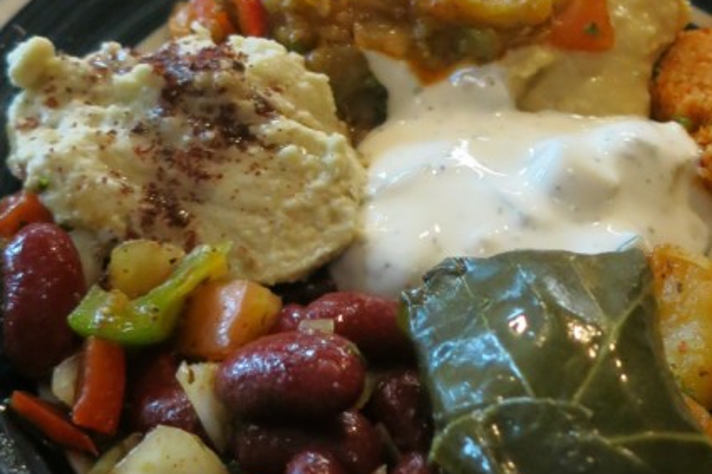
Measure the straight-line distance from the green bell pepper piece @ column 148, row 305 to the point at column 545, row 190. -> 71 mm.
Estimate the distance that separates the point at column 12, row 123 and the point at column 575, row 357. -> 107 mm.
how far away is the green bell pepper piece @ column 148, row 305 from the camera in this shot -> 285 mm.
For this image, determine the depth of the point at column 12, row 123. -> 304 mm.
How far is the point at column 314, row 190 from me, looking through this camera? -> 308 mm.
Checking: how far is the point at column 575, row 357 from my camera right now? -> 262 mm.
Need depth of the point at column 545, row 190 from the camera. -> 312 mm.
